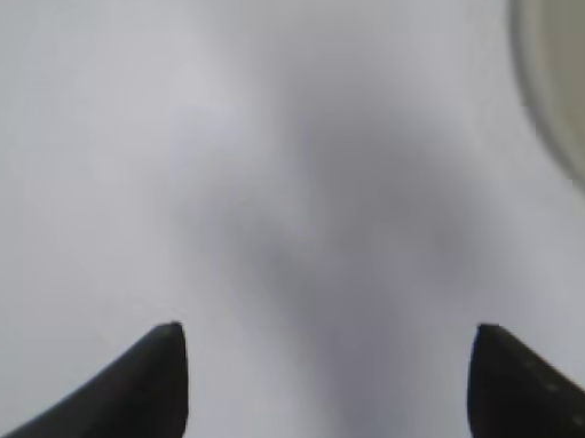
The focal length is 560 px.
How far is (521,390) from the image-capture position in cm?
9.1

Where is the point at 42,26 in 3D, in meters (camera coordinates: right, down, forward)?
(-0.095, -0.073, 0.220)

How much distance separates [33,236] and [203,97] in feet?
0.30

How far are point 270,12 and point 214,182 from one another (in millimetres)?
72

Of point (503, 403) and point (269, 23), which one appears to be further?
point (269, 23)

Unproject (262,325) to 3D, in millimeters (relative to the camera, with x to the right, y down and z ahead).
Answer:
(-13, 48, 254)

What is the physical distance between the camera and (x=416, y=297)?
0.826 feet

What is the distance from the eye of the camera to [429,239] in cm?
24.7

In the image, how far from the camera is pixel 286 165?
23.8 centimetres

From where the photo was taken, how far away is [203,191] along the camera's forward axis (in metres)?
0.24

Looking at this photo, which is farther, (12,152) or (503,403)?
(12,152)

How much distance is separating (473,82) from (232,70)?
0.10 metres

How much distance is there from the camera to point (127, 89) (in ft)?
0.75

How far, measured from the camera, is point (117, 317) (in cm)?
25.2

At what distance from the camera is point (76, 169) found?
235 millimetres

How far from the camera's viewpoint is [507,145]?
235mm

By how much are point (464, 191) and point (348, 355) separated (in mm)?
90

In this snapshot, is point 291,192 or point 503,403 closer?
point 503,403

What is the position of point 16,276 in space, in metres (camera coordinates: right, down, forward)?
(-0.116, 0.024, 0.245)

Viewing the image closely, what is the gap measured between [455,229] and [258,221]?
0.09 metres
